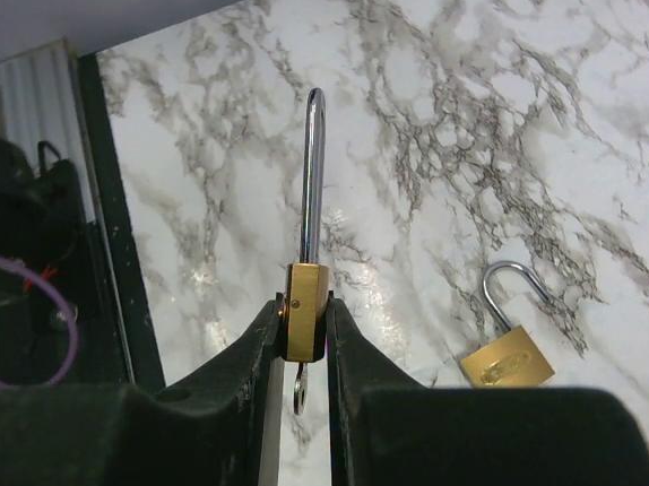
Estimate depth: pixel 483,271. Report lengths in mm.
Roughly 432 mm

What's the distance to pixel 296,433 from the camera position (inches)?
Roughly 15.7 in

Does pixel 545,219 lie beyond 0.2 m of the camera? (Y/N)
Y

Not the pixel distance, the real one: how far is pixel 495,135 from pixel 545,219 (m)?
Roughly 0.107 m

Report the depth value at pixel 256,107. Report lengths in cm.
Roughly 52.5 cm

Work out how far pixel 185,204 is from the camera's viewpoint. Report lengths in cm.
Roughly 49.1 cm

